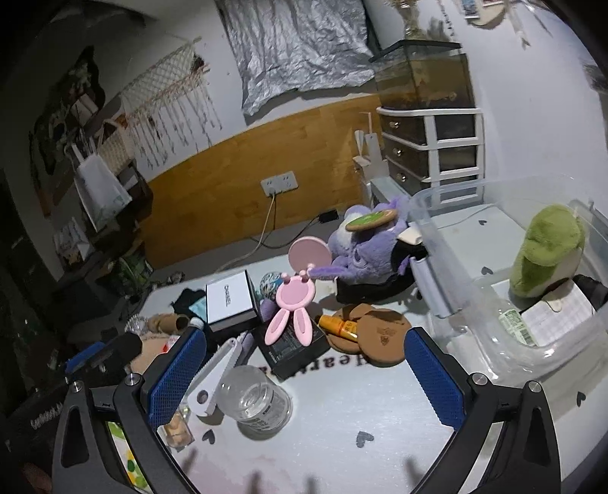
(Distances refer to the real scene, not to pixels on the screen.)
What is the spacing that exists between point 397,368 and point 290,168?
3.203 feet

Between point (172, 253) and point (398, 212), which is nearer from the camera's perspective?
point (398, 212)

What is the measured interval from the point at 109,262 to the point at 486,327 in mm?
1678

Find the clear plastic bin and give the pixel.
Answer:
[505,342]

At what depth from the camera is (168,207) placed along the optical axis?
3.728 ft

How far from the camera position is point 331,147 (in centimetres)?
98.6

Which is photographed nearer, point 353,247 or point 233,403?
point 233,403

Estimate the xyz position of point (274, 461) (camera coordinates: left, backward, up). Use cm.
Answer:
(4.6, -24.2, -28.3)

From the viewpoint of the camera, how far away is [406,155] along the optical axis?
1.945 feet

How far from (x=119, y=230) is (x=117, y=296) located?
0.48 m

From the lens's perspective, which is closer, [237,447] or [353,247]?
[237,447]

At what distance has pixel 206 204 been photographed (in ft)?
3.74

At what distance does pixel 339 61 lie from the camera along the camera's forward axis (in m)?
0.74

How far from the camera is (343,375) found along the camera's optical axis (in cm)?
33.1

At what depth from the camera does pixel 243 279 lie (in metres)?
0.44

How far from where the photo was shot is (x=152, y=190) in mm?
1069

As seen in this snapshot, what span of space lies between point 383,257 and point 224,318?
0.931ft

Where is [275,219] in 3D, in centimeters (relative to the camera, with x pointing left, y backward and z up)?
(16.3, -119.9, 21.9)
